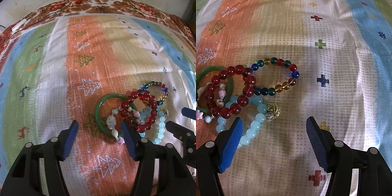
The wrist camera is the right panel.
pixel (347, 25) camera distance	18.0 centimetres
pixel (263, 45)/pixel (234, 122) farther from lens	pixel (263, 45)
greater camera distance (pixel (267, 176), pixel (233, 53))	pixel (233, 53)
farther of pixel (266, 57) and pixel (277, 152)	pixel (266, 57)
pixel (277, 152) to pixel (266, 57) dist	12.2 centimetres
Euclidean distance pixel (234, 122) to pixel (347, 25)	22.4 centimetres
